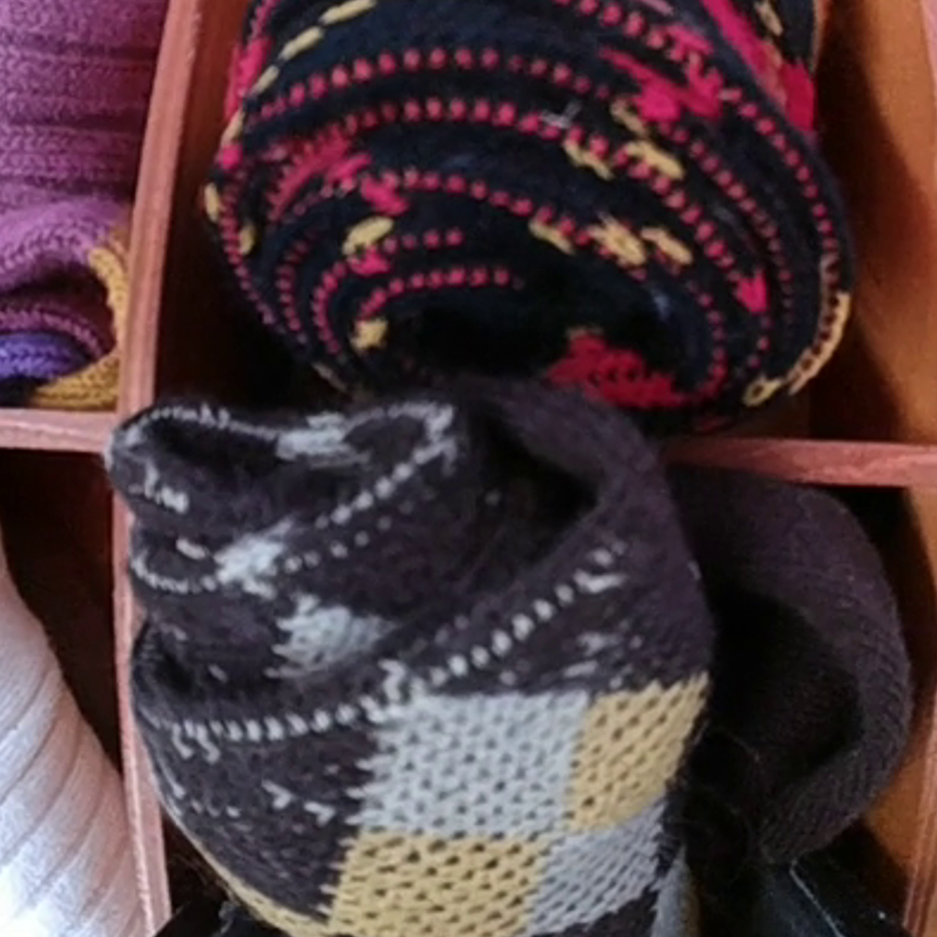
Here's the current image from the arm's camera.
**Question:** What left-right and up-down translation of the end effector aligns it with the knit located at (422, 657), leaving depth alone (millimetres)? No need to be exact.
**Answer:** 7 mm left and 55 mm up in the gripper's frame.

